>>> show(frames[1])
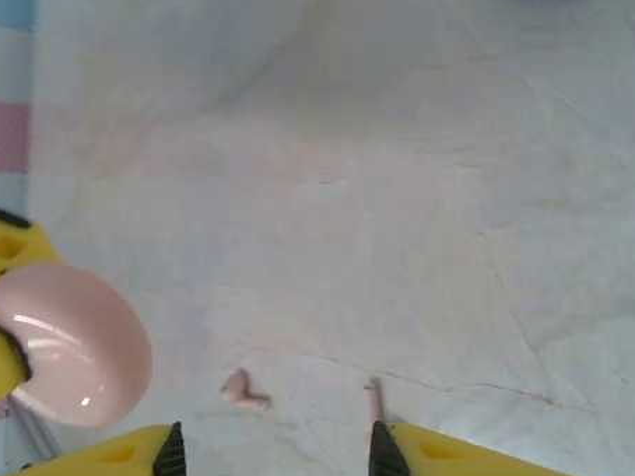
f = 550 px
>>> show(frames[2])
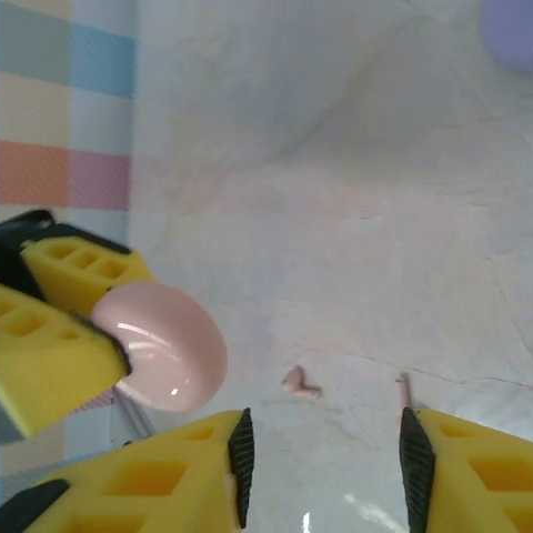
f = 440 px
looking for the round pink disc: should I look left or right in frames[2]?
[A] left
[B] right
[A] left
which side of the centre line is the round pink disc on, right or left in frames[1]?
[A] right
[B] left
[B] left
